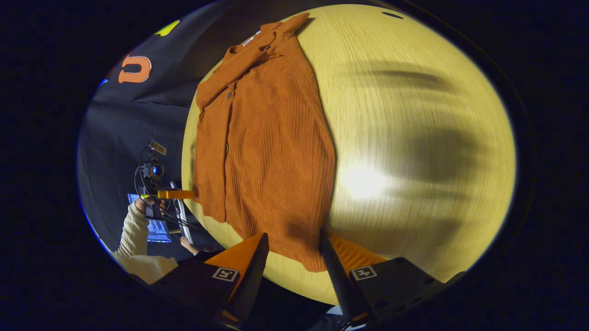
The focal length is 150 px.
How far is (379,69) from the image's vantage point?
0.100 m

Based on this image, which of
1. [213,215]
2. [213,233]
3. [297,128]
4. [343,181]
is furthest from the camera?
[213,233]

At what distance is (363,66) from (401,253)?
21.6cm

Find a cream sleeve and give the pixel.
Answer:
(134,230)

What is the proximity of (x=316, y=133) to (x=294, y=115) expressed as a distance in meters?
0.039

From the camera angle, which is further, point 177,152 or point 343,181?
point 177,152

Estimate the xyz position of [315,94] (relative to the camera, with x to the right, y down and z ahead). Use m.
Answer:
(0.022, -0.094, 0.143)

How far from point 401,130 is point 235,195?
0.747ft

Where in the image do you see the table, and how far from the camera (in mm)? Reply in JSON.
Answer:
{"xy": [414, 138], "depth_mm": 91}

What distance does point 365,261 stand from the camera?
0.246 ft

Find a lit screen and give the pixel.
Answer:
[154, 228]

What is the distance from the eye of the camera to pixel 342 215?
0.426 ft

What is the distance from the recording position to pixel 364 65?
10.9 cm

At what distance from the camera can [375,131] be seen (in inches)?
4.44

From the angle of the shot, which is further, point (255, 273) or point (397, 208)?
point (397, 208)

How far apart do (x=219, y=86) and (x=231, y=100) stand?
12.2 cm

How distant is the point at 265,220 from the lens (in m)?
0.180

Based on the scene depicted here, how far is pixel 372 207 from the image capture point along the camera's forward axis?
11.3 centimetres

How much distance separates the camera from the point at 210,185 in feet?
0.957

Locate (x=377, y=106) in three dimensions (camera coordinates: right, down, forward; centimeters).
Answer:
(7.4, -6.5, 10.9)
